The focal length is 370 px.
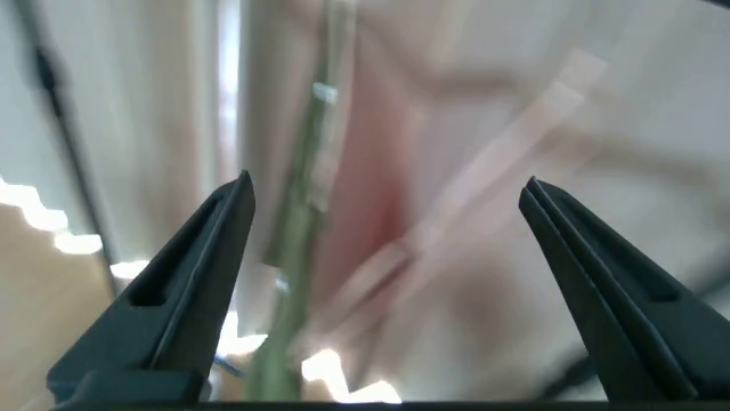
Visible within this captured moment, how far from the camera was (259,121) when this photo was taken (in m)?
0.57

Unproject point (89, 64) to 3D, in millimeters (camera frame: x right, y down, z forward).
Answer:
(-455, -237, 603)

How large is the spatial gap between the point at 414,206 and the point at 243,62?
32.8 cm

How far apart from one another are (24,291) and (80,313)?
16.8 cm

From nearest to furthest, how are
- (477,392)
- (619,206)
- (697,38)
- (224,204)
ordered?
(224,204), (697,38), (619,206), (477,392)

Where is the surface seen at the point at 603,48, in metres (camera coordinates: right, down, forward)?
(0.246, -0.162, 0.373)

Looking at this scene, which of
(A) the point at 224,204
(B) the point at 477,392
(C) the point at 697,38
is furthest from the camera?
(B) the point at 477,392

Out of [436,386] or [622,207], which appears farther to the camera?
[436,386]

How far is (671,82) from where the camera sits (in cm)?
37.1

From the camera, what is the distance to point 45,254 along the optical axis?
42.15 inches

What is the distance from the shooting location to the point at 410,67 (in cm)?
44.8

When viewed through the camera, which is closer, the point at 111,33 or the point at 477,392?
the point at 111,33

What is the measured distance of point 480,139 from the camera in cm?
48.5

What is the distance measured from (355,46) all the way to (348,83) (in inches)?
2.04

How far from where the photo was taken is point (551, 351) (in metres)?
0.72

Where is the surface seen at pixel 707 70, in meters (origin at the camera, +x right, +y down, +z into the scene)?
(0.335, -0.133, 0.354)

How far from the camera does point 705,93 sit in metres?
0.37

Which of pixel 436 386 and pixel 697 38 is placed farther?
pixel 436 386

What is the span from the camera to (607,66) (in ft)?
1.26

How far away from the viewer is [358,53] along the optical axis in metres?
0.46

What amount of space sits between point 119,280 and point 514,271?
1.07 meters

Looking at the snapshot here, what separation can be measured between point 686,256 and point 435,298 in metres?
0.39

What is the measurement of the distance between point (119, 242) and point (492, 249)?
0.95 metres
